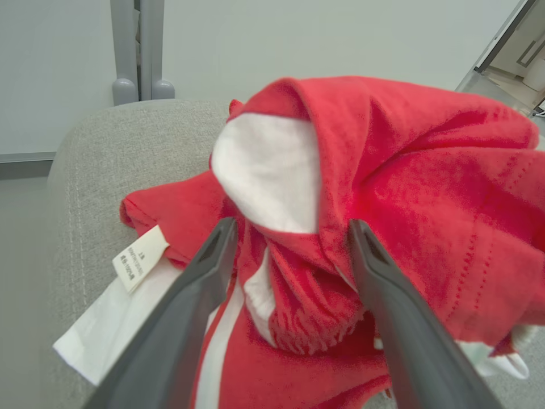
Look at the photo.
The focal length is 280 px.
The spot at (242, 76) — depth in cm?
60.5 cm
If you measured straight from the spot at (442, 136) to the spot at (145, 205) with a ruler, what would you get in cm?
15.3 cm
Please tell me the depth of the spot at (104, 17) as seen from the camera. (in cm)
43.3 cm
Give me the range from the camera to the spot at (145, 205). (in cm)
16.4 cm
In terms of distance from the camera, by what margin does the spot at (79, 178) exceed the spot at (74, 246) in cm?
3.4 cm
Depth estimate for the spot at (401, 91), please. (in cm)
10.6 cm
